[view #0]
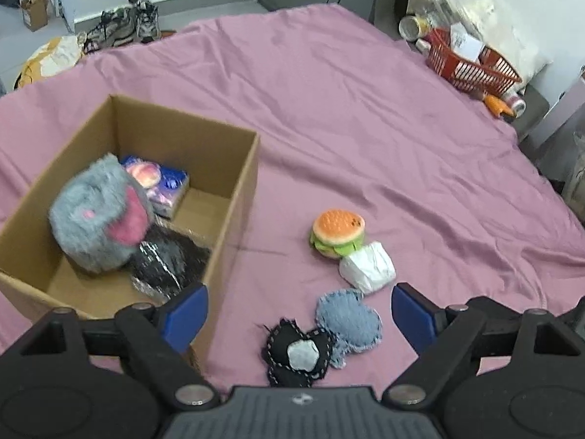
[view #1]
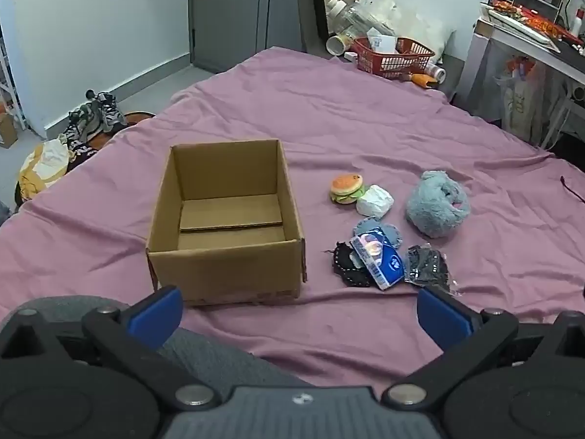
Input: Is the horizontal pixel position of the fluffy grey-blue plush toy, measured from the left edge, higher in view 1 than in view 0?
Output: yes
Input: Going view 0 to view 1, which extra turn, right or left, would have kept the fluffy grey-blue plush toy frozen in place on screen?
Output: right
